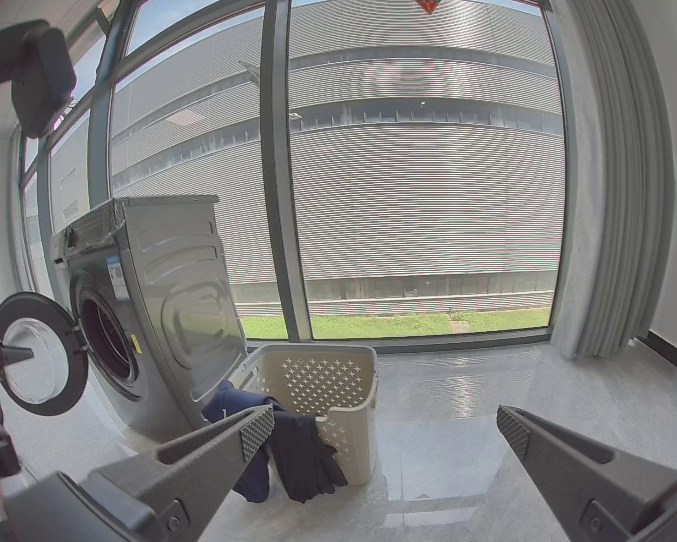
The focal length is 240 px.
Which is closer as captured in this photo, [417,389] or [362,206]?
[417,389]

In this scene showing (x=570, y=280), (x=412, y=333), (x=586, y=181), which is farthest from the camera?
(x=412, y=333)

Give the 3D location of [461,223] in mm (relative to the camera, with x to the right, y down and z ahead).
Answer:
(581, -237, 1039)

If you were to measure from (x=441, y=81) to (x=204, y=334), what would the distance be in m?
1.418

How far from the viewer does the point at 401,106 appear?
94.9cm

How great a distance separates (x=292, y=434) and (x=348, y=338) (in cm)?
86.4

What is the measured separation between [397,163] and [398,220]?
0.266 m

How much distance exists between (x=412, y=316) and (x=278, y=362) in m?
0.754

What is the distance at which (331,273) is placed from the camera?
121.5 cm

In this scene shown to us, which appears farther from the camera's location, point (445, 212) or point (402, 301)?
point (402, 301)

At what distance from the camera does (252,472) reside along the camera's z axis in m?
0.465

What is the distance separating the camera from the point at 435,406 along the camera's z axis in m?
0.779

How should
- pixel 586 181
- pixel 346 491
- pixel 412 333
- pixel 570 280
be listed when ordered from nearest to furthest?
pixel 346 491
pixel 586 181
pixel 570 280
pixel 412 333

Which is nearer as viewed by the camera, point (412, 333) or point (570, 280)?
point (570, 280)

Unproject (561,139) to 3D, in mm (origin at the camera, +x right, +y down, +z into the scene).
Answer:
(1118, -730, 812)

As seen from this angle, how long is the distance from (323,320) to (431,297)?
1.956 feet

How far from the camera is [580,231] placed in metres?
0.710

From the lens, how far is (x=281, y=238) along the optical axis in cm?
105.5

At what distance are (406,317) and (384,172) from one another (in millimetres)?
740

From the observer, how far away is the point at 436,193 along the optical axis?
102.8 cm

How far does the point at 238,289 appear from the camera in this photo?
1.333 m

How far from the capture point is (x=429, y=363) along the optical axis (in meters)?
1.050

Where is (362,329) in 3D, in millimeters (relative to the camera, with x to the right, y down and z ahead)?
(127, 320, 1271)
